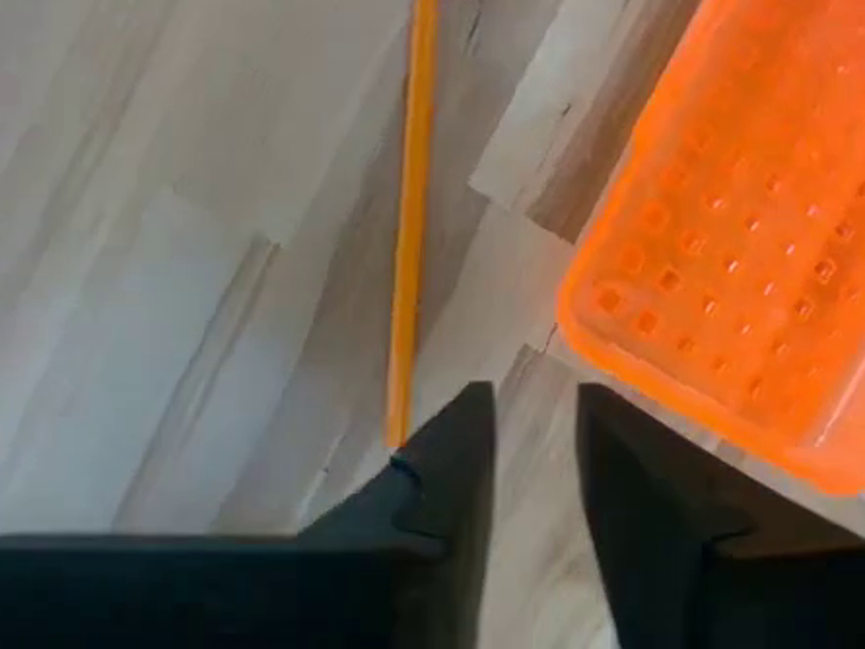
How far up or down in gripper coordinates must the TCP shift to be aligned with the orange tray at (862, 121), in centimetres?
up by 4.0 centimetres

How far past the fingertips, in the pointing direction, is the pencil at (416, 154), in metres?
0.122 metres

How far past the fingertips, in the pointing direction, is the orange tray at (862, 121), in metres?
0.149 metres

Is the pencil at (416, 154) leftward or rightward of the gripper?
left

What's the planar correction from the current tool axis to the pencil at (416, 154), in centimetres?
left by 3.5 centimetres / up by 3.1 centimetres

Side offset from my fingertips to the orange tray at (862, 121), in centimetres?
right by 13.0 centimetres

